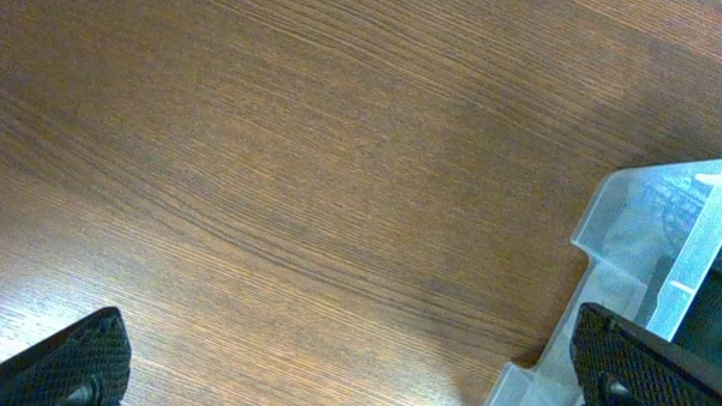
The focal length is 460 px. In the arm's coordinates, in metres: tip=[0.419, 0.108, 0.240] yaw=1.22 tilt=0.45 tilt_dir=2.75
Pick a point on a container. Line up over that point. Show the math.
Container: at (673, 191)
Going straight down, the gripper lands at: (346, 210)
Offset right in the picture ≈ 0.192 m
Offset up in the picture ≈ 0.021 m
Picture right, in the arm's axes = (cos(yaw), sin(yaw)) = (cos(1.22), sin(1.22)) = (0.344, 0.939)
Picture up, in the arm's axes = (-sin(yaw), cos(yaw)) = (-0.939, 0.344)
Move = offset right × picture right + offset up × picture up = 0.192 × (0.344, 0.939) + 0.021 × (-0.939, 0.344) = (0.046, 0.188) m
Goal = tip + move = (0.419, 0.108) + (0.046, 0.188) = (0.465, 0.296) m
Length of the move = √(0.046² + 0.188²) = 0.194 m
Lined up already (within 0.02 m)? 0.194 ≥ 0.02, so no
